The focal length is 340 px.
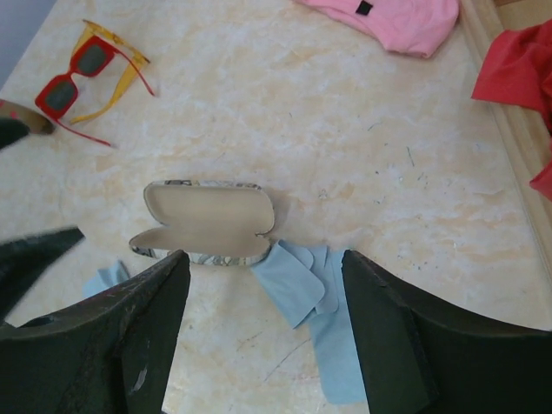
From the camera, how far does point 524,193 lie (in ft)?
1.02

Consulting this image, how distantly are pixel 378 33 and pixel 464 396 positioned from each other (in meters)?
0.44

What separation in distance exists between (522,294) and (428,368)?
0.29 metres

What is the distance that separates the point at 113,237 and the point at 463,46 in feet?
1.59

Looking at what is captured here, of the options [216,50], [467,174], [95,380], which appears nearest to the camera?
[95,380]

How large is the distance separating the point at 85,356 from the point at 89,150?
51.7cm

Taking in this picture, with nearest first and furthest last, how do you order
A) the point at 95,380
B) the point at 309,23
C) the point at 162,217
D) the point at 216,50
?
the point at 95,380 → the point at 162,217 → the point at 309,23 → the point at 216,50

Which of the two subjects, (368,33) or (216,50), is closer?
(368,33)

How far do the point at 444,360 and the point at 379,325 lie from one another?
0.04 meters

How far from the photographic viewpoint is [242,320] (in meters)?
0.35

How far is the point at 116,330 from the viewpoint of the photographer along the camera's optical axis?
0.248 feet

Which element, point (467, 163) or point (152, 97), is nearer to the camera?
point (467, 163)

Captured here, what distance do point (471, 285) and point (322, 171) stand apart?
7.32 inches

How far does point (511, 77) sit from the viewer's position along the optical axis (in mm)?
301

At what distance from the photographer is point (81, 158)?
50.6cm

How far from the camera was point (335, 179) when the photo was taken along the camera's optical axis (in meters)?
0.38

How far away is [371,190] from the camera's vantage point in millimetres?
363

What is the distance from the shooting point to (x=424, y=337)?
0.07 meters

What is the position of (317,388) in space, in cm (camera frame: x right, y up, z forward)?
(3.9, -16.8, 31.2)

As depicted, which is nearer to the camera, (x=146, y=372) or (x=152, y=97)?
(x=146, y=372)

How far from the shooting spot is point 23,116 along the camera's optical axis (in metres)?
0.50

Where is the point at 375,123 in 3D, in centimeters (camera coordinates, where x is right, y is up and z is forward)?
(11.3, 9.6, 38.9)

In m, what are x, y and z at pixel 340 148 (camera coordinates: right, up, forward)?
(0.074, 0.067, 0.391)
